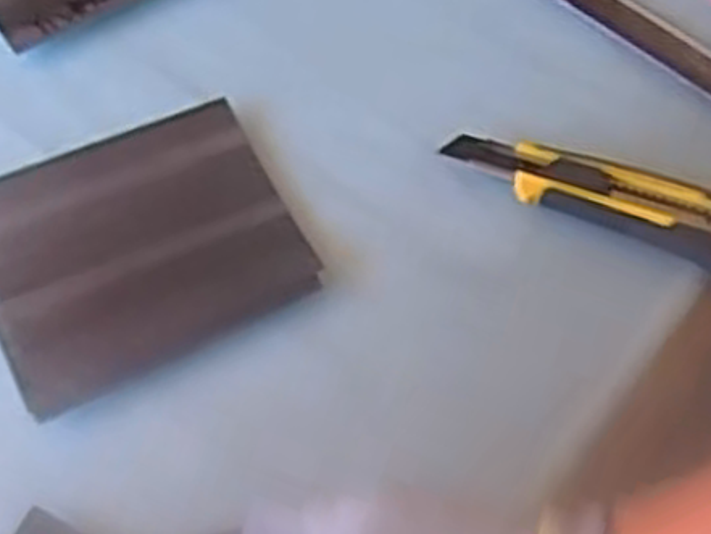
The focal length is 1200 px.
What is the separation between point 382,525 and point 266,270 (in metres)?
0.204

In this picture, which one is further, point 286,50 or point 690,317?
point 286,50

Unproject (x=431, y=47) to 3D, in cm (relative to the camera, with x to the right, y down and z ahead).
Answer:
(4.2, -12.2, 66.5)

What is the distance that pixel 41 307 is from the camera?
565 mm

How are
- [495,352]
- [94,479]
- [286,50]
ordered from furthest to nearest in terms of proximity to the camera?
[286,50], [495,352], [94,479]

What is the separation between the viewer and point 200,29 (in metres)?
0.661

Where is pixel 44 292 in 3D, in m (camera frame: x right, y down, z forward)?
(-0.148, 0.012, 0.569)

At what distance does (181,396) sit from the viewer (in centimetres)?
55.0

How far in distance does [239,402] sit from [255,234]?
88mm

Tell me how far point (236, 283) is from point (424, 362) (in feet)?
0.323

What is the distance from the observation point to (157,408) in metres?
0.545

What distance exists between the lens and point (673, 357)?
584mm

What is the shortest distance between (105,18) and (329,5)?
0.414 feet

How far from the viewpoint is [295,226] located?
596 mm

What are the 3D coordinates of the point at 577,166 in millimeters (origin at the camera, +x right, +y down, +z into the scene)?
(111, -50, 602)

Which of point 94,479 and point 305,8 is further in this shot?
point 305,8

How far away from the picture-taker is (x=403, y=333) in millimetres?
579

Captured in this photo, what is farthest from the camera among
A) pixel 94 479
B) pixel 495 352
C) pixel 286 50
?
pixel 286 50

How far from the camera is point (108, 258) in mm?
582

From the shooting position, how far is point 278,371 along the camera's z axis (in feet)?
1.847

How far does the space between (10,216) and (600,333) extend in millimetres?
295

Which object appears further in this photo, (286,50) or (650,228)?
(286,50)

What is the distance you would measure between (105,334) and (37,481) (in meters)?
0.075
